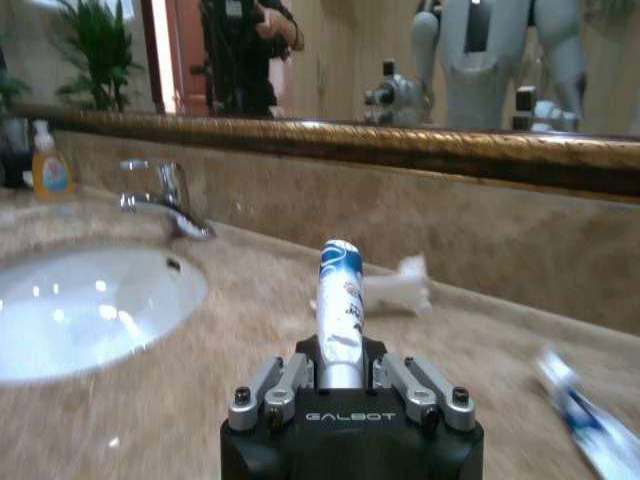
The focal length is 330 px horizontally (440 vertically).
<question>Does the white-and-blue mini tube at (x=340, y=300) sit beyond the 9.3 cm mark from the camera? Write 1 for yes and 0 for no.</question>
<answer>1</answer>
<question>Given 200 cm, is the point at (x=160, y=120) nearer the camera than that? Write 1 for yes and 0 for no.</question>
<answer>1</answer>
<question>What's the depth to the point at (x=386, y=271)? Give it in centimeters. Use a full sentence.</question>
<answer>The distance between the lens and the point at (x=386, y=271) is 51.9 cm.</answer>
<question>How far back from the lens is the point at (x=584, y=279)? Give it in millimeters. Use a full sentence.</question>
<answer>The point at (x=584, y=279) is at a depth of 393 mm.</answer>
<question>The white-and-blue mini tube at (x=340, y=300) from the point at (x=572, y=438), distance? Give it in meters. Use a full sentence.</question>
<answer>The white-and-blue mini tube at (x=340, y=300) and the point at (x=572, y=438) sit about 0.232 m from each other.</answer>
